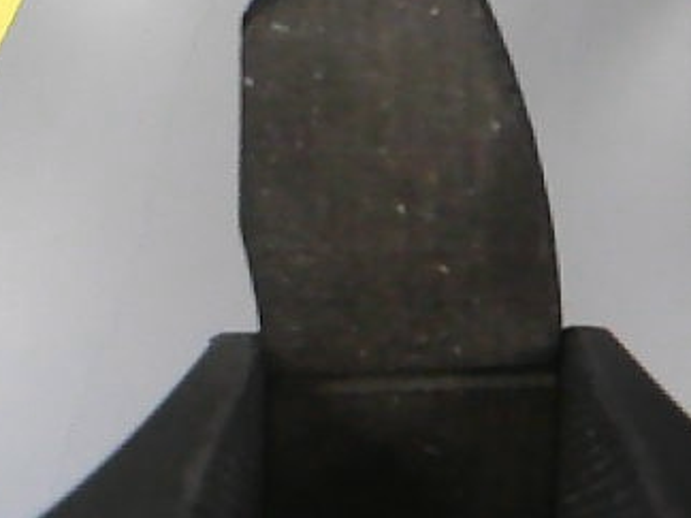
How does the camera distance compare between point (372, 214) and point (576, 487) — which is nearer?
point (576, 487)

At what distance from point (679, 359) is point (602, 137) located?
0.333 metres

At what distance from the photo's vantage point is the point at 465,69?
0.132 meters

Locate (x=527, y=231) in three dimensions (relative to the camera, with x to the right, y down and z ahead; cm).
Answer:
(2.3, -0.3, 13.1)

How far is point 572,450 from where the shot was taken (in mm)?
108

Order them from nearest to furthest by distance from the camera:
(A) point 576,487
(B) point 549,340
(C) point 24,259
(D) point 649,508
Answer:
(D) point 649,508 < (A) point 576,487 < (B) point 549,340 < (C) point 24,259

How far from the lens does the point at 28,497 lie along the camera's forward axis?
1.134 meters

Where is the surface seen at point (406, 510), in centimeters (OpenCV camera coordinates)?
(0.8, 3.1, 13.6)

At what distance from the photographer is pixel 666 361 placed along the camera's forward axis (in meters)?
1.237

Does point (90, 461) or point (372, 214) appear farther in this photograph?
point (90, 461)

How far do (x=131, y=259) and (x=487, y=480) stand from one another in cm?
118.1

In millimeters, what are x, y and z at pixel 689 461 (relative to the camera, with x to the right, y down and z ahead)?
(29, 17, 89)

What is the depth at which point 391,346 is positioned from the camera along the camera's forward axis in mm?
130

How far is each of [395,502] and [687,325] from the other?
3.934 feet

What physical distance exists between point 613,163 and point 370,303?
131.3cm

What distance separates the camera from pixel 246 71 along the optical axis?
0.432ft

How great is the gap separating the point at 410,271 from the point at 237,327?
44.01 inches

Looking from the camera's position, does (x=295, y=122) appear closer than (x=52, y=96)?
Yes

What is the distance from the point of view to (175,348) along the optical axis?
1.224m

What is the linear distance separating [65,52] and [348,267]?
1402mm

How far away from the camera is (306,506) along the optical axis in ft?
0.440

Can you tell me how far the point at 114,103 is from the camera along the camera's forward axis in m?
1.406

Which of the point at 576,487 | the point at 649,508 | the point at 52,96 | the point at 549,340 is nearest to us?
the point at 649,508
